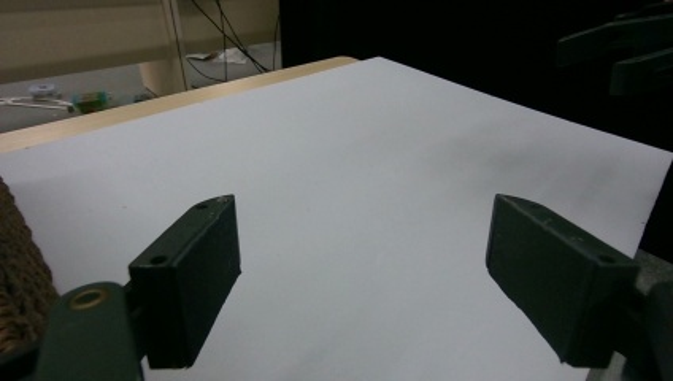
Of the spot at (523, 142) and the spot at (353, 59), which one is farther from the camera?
spot at (353, 59)
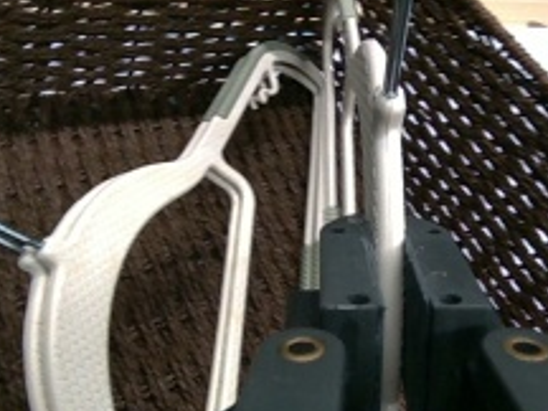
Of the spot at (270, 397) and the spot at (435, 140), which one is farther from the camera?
spot at (435, 140)
